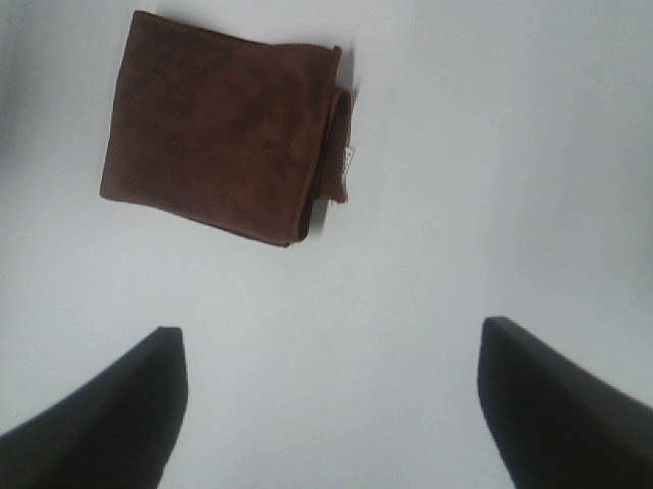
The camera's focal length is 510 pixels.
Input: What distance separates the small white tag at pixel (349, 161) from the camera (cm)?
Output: 34.3 cm
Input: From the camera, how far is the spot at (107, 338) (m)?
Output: 0.415 m
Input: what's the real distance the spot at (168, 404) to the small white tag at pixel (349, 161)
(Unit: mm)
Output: 254 mm
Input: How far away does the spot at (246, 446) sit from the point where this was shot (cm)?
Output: 38.4 cm
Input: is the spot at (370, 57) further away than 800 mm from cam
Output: no
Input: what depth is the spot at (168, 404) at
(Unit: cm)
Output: 10.8 cm
